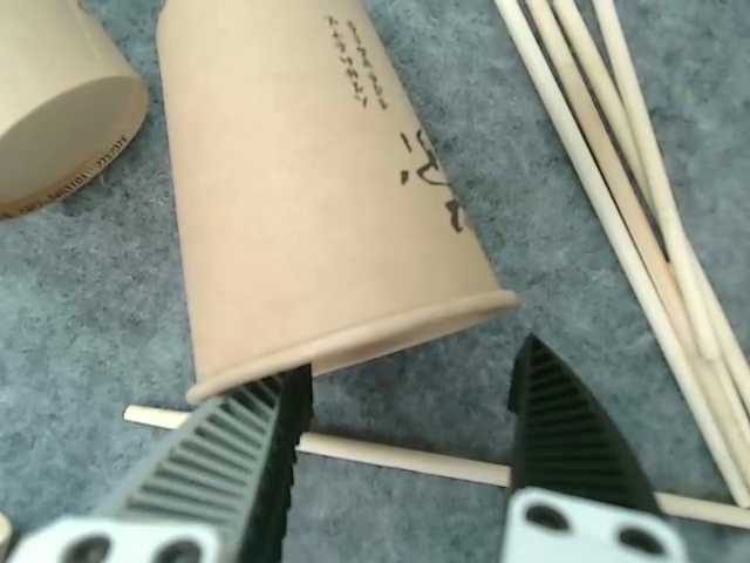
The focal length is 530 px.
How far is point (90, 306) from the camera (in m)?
0.163
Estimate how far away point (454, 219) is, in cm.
10.5
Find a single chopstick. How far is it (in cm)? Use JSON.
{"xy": [399, 461], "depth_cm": 16.0}
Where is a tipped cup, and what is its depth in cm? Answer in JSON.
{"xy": [306, 199], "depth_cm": 9.7}
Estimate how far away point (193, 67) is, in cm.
11.6
